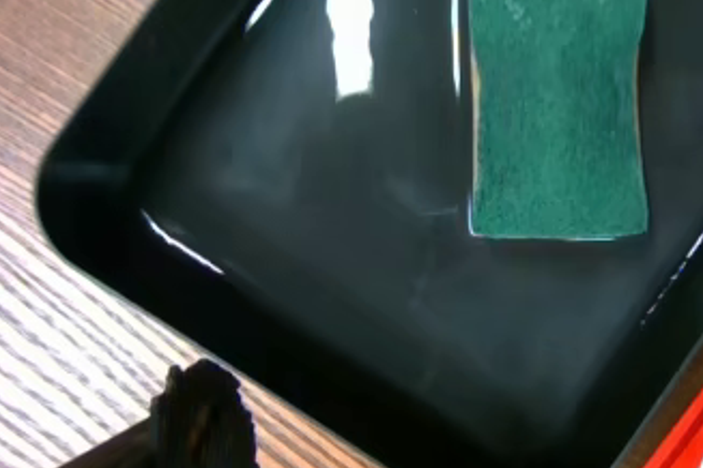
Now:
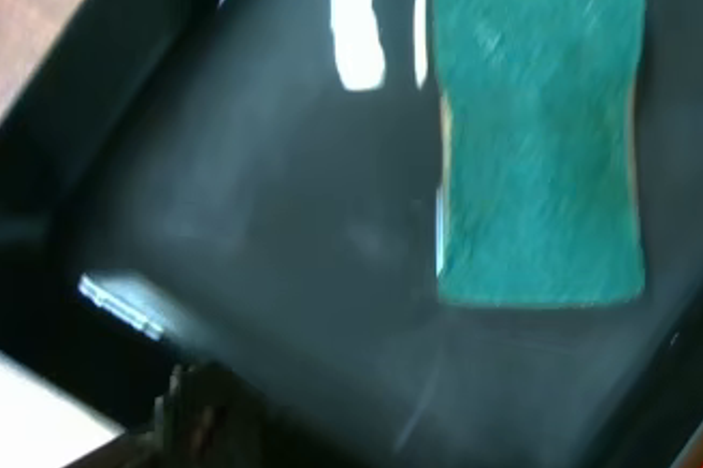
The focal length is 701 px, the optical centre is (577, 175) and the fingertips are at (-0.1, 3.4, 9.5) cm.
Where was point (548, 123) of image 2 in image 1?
[567, 81]
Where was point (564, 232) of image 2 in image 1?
[580, 175]
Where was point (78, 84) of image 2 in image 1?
[162, 49]
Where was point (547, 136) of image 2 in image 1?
[566, 92]
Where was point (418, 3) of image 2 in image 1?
out of view
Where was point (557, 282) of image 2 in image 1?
[576, 217]
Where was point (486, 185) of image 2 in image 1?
[513, 136]
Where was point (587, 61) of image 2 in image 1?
[600, 27]
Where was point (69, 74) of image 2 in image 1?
[153, 40]
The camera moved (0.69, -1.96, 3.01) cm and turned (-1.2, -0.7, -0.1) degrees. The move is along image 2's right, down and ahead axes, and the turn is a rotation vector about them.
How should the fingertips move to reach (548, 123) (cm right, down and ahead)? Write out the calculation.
In image 1: (567, 81)
Lens distortion: small
Corrected for the turn = (567, 81) rotated by (1.2, 0.7, 0.1) degrees = (576, 66)
Disparity in y = 66 − 123 = -57 px
Pixels from centre = 66 − 175 = -109 px
Depth = (focal length × move down − pixels from centre × move ahead) / disparity = (701 × (-1.96) − (-109) × 3.01) / (-57) = (-1373.96 − (-328.09)) / (-57) = -1045.87 / (-57) = 18.3 cm
Right of the camera = (x − centre x) × depth / focal length = (548 − 577) × 18.3 / 701 = -0.8 cm
Down from the camera = (y − centre y) × depth / focal length = (123 − 175) × 18.3 / 701 = -1.4 cm
From the fingertips = (right, down, depth) − fingertips = (-0.8, -1.4, 18.3) − (-0.1, 3.4, 9.5) = (-0.7, -4.8, 8.8) cm
Would the fingertips close on that exact spot? no
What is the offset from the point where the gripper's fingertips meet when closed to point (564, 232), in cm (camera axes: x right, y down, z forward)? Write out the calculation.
In image 1: (580, 175)
Lens distortion: small
Corrected for the turn = (580, 175) rotated by (1.2, 0.7, 0.1) degrees = (589, 160)
Disparity in y = 160 − 232 = -72 px
Pixels from centre = 160 − 175 = -15 px
Depth = (focal length × move down − pixels from centre × move ahead) / disparity = (701 × (-1.96) − (-15) × 3.01) / (-72) = (-1373.96 − (-45.15)) / (-72) = -1328.81 / (-72) = 18.5 cm
Right of the camera = (x − centre x) × depth / focal length = (564 − 577) × 18.5 / 701 = -0.3 cm
Down from the camera = (y − centre y) × depth / focal length = (232 − 175) × 18.5 / 701 = 1.5 cm
From the fingertips = (right, down, depth) − fingertips = (-0.3, 1.5, 18.5) − (-0.1, 3.4, 9.5) = (-0.2, -1.9, 9.0) cm
Would the fingertips close on that exact spot? no
